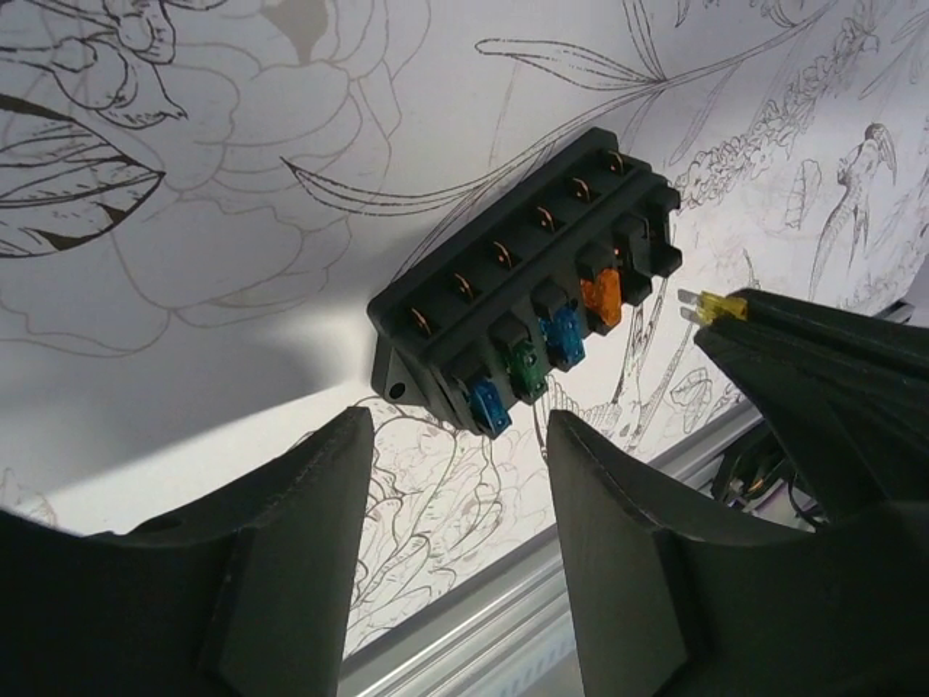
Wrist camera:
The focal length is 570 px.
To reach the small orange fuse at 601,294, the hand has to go right.
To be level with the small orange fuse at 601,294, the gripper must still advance 3.3 centimetres.
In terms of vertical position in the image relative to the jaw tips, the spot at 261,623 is further down.
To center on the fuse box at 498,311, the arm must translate right.
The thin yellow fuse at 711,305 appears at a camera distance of 15.4 centimetres.
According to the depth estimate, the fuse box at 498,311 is 14.9 centimetres from the camera.
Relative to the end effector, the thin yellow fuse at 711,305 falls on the right.
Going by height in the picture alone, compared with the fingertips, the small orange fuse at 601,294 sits higher.
